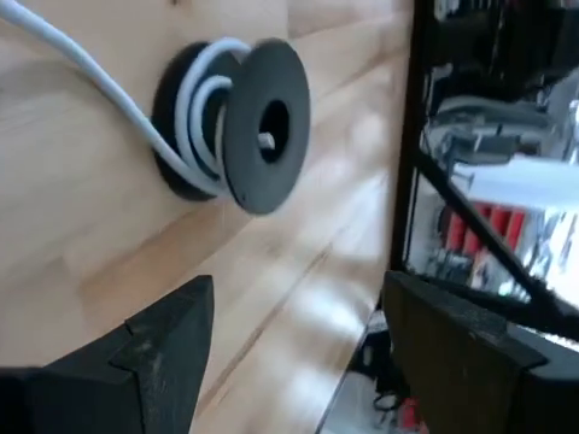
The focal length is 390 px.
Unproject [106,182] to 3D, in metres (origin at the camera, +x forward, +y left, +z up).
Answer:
(0.132, 0.064, 0.012)

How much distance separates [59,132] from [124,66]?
0.034m

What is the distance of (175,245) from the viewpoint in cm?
17.2

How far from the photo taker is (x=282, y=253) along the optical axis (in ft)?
0.911

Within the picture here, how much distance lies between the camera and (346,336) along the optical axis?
50.7cm

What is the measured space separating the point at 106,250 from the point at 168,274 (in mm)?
38

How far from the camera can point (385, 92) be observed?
44.6 centimetres

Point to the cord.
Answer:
(197,115)

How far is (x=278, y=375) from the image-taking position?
31.6 centimetres

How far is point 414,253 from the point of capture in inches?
26.24

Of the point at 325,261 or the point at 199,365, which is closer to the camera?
the point at 199,365

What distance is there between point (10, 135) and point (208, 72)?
7.9cm

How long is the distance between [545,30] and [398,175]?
238 mm

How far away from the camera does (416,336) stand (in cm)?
8.6

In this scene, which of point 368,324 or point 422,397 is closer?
point 422,397

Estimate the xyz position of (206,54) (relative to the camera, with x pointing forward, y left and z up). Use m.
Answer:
(0.155, 0.033, 0.065)

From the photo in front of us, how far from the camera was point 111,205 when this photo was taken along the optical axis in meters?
0.136

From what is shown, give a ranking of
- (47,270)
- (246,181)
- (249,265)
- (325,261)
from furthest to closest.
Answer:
(325,261) → (249,265) → (246,181) → (47,270)
